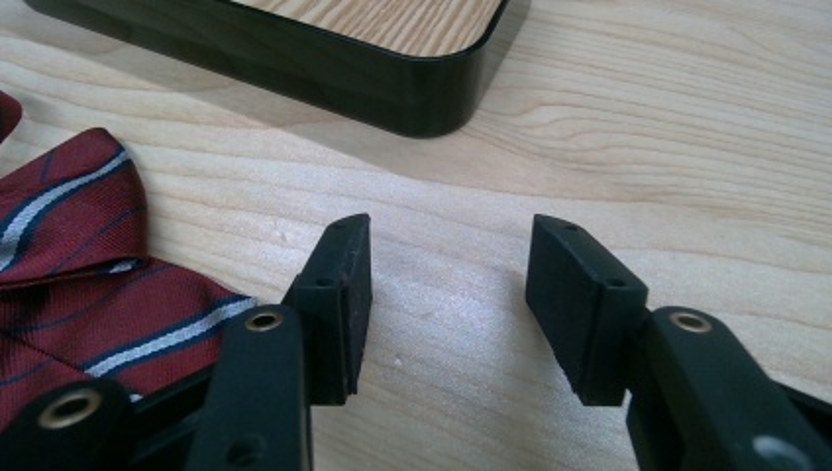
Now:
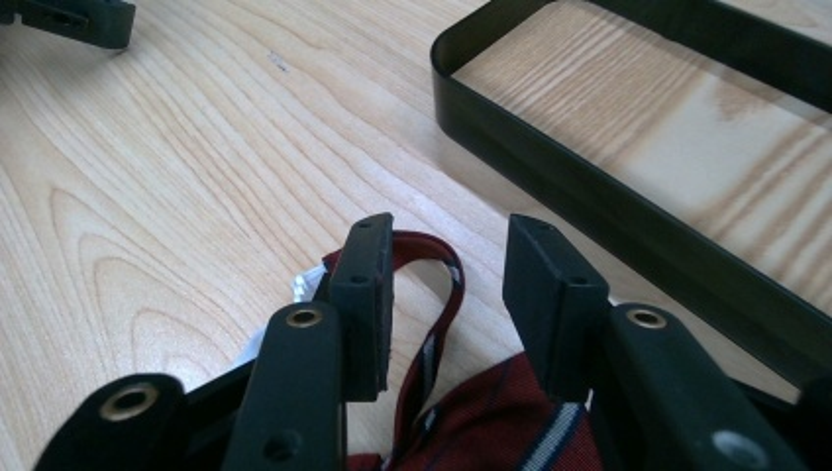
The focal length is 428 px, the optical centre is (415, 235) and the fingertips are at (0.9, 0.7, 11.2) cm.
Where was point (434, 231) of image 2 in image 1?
[6, 84]
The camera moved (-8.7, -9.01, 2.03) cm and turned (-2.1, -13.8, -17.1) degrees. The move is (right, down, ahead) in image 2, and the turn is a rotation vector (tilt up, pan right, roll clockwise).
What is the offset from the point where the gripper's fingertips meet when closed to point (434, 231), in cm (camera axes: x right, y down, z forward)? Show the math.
In image 1: (6, 84)
Lens distortion: small
With the camera's turn undone = (6, 84) rotated by (2.1, 13.8, 17.1) degrees = (215, 7)
Parallax in y = 7 - 231 = -224 px
Pixels from centre = 7 - 235 = -228 px
Depth = (focal length * move down - pixels from centre * move ahead) / parallax = (428 * (-9.01) - (-228) * 2.03) / (-224) = (-3856.28 - (-462.84)) / (-224) = -3393.44 / (-224) = 15.1 cm
Right of the camera = (x - centre x) * depth / focal length = (434 - 415) * 15.1 / 428 = 0.7 cm
Down from the camera = (y - centre y) * depth / focal length = (231 - 235) * 15.1 / 428 = -0.1 cm
From the fingertips = (right, down, depth) - fingertips = (0.7, -0.1, 15.1) - (0.9, 0.7, 11.2) = (-0.2, -0.8, 3.9) cm
Between the fingers? no
